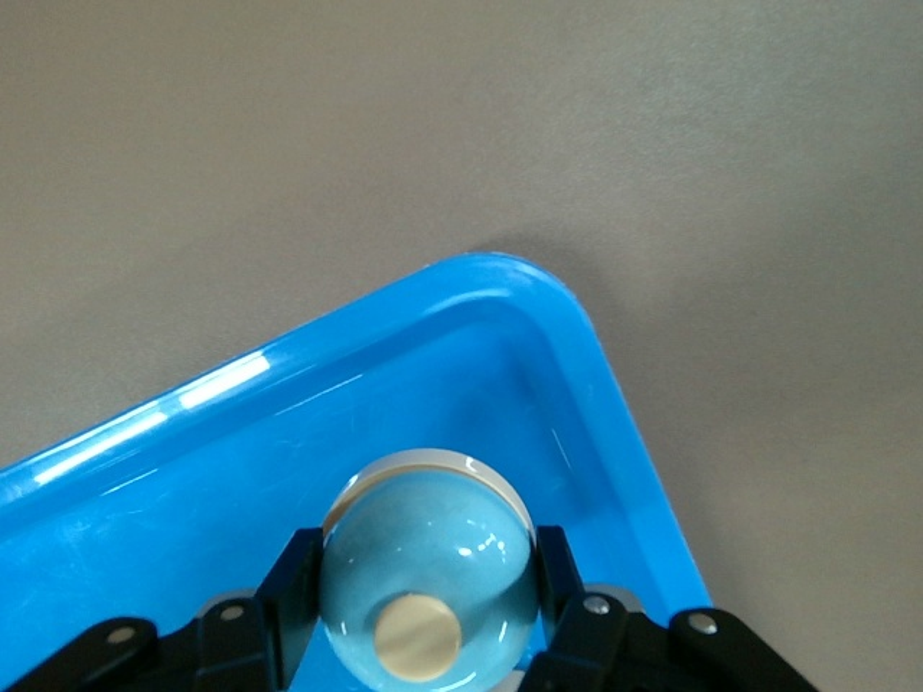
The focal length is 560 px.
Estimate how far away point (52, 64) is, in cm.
19.5
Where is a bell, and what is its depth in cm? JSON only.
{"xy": [426, 577], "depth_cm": 12.4}
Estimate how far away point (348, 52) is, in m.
0.193
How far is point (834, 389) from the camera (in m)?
0.205
